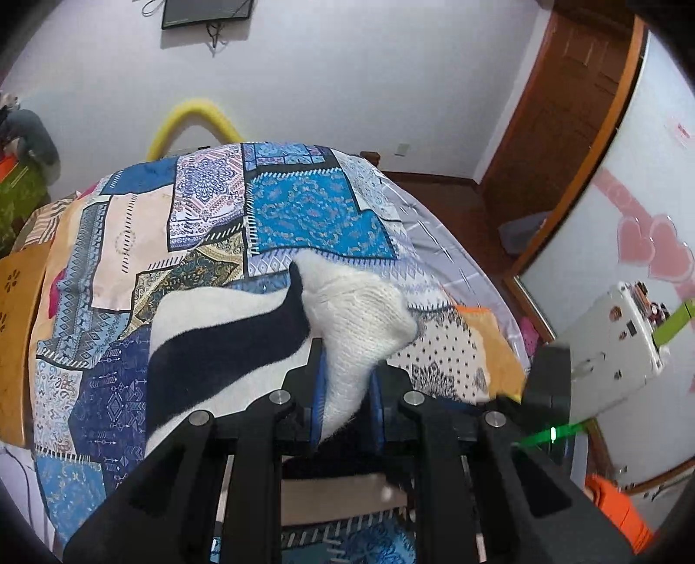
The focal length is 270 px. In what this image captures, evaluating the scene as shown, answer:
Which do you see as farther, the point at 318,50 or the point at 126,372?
the point at 318,50

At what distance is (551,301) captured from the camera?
1.070 m

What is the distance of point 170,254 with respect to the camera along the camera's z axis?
41.5cm

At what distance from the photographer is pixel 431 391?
337mm

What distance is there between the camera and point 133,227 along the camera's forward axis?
1.331ft

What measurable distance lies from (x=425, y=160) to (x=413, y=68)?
0.737 metres

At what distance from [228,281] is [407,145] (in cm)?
166.9

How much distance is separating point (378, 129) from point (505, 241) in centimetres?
109.4

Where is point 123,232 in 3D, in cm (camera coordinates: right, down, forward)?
(-46.0, -9.6, 39.6)

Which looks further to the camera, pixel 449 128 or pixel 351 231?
pixel 449 128

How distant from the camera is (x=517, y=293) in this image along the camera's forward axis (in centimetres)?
122.1

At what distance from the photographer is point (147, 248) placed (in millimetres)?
405

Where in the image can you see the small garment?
(243, 343)

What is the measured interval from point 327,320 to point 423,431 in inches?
2.40

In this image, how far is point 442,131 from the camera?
5.271ft

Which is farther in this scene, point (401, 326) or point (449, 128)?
point (449, 128)

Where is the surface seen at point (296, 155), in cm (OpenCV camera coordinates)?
(-12.3, -29.8, 58.6)

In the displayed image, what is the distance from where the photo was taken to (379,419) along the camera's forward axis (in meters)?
0.072

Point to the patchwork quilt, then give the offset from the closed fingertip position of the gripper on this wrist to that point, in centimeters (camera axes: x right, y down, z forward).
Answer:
[130,243], offset (-43.0, -10.6, 26.6)
